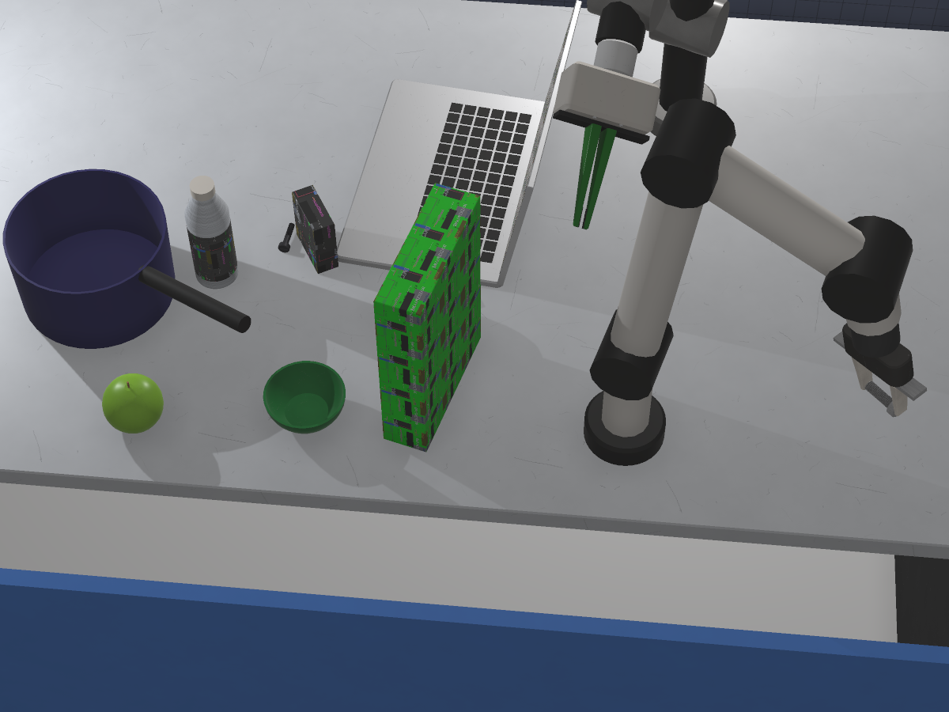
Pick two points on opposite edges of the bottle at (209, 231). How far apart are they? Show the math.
True size ≈ 5.4 cm
Opposite edges: (188, 236), (231, 228)
Size in pixels = √((231 - 188)² + (236 - 228)²) = 44 px
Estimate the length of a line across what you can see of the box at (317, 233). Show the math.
True size ≈ 11.1 cm
Opposite edges: (296, 190), (335, 268)
Size in pixels = √((335 - 296)² + (268 - 190)²) = 87 px
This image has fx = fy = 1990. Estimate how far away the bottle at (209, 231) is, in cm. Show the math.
Depth = focal length · true size / size in pixels = 1990 · 5.4 / 44 = 244.2 cm
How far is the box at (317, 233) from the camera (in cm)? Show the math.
Depth = focal length · true size / size in pixels = 1990 · 11.1 / 87 = 253.9 cm
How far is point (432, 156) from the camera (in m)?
2.66
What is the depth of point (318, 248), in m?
2.52
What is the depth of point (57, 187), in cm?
251.6
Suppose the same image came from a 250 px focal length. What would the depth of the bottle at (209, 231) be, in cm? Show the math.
Depth = focal length · true size / size in pixels = 250 · 5.4 / 44 = 30.7 cm
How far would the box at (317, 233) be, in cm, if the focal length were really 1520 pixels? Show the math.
Depth = focal length · true size / size in pixels = 1520 · 11.1 / 87 = 193.9 cm
